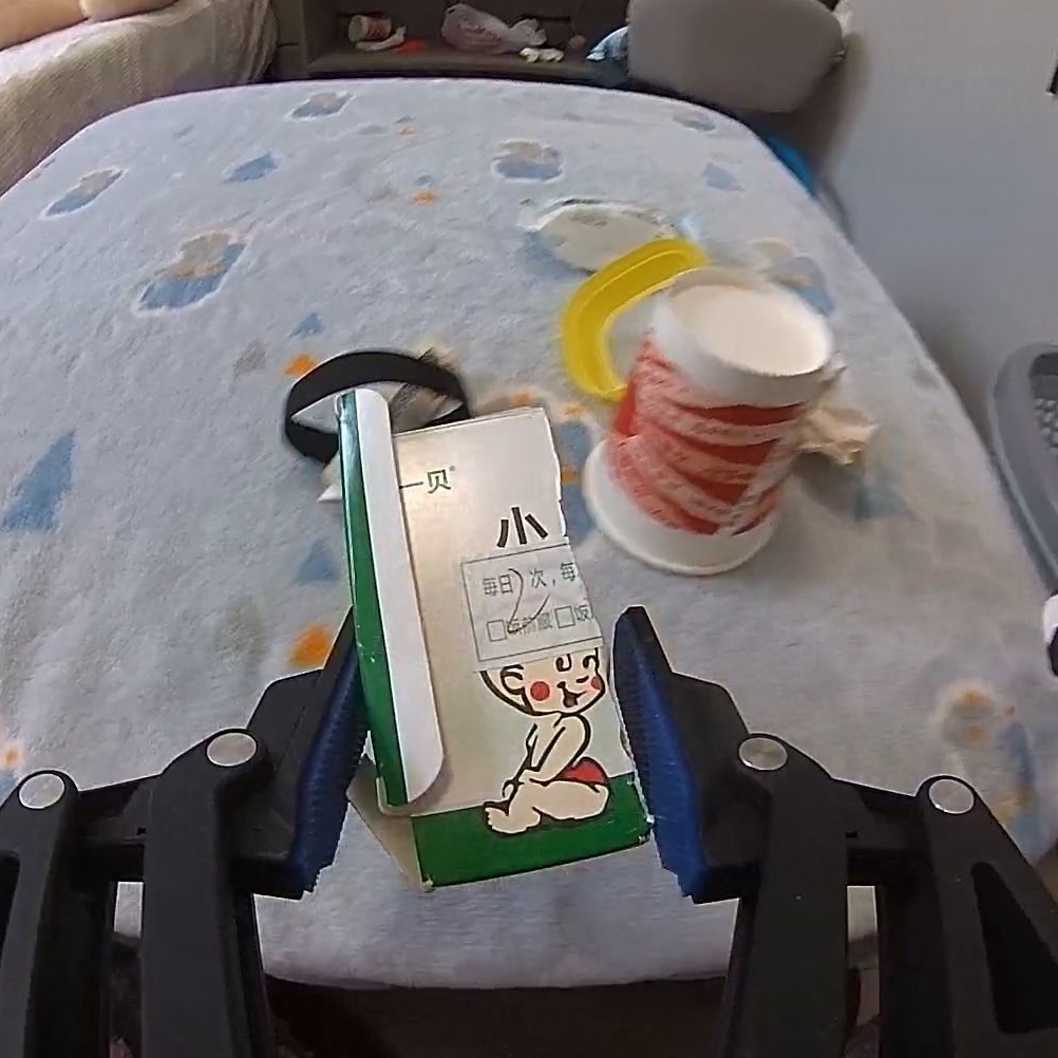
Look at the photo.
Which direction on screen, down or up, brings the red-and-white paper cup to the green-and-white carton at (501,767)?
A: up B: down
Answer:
B: down
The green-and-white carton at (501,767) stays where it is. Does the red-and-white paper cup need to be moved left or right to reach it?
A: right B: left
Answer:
B: left
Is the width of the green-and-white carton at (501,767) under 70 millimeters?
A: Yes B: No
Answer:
A: Yes
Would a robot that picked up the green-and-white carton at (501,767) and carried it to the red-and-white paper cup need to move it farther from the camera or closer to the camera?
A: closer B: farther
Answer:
B: farther
